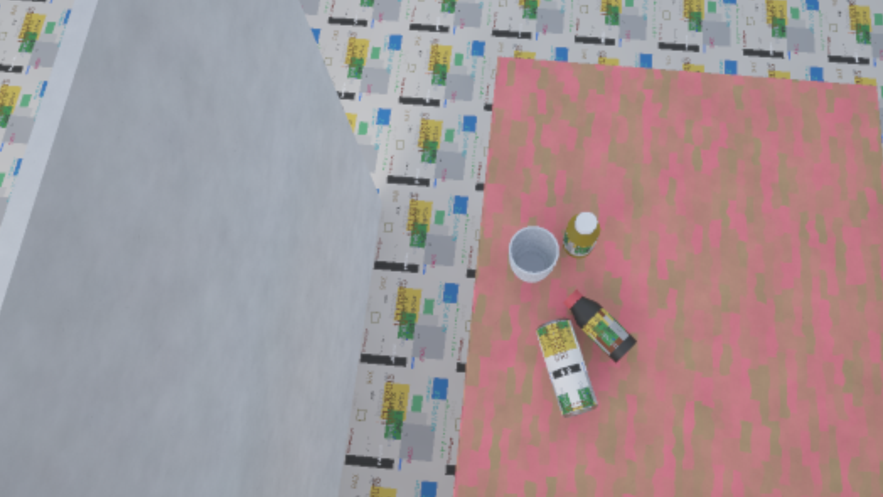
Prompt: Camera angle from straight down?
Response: about 17 degrees

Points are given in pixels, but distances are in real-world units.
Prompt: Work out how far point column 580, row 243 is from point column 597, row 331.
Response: about 13 centimeters

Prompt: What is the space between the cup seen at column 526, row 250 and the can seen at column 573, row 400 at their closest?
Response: about 6 centimeters

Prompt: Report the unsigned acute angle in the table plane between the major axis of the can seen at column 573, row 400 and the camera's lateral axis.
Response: about 75 degrees

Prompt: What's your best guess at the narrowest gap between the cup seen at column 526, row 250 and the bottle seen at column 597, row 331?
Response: about 4 centimeters

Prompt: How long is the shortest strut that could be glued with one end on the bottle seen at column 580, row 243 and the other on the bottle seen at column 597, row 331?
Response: about 5 centimeters

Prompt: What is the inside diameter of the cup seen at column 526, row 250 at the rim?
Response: about 7 centimeters

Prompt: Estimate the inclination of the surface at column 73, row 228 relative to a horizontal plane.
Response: about 90 degrees

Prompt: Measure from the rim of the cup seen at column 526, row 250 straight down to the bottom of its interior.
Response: about 9 centimeters

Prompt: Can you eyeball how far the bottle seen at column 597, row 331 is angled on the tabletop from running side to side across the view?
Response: about 48 degrees

